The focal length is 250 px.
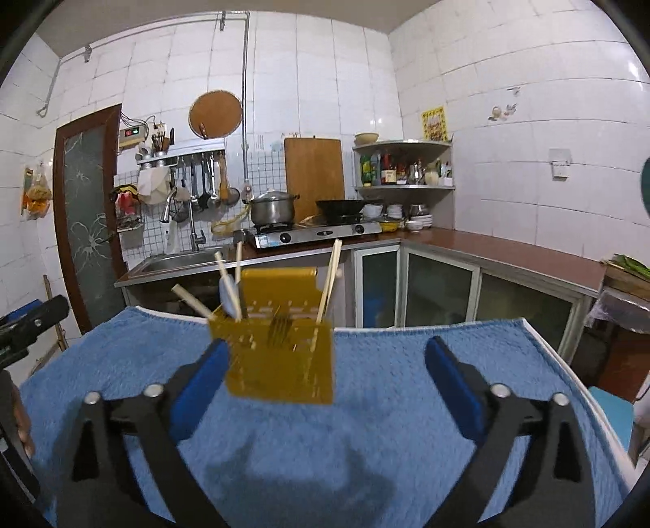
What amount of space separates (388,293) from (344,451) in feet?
4.251

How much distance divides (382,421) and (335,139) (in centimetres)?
180.6

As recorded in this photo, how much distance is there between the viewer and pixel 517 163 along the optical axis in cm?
105.5

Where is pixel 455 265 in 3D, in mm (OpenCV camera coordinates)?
(601, -8, 1053)

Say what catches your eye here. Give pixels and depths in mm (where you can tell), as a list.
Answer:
- blue stool (614,410)
- fork (278,325): 266 mm
- blue towel (366,427): 255 mm
- white spoon (228,299): 321 mm

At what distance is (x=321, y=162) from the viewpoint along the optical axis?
5.483 feet

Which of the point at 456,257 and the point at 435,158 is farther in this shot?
the point at 435,158

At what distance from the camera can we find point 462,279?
1.035m

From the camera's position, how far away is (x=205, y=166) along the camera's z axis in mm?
1332

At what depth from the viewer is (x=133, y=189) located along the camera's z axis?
1.091 metres

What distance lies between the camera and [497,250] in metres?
0.991

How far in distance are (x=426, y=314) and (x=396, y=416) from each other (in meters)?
1.177

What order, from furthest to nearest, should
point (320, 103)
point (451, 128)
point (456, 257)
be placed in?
point (320, 103) > point (451, 128) > point (456, 257)

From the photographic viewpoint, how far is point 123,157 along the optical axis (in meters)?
1.121

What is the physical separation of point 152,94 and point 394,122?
1945mm

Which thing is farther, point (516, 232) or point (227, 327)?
point (516, 232)

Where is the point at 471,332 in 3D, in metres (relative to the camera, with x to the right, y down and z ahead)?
(0.288, 0.128, 0.422)

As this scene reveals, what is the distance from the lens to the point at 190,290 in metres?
1.071
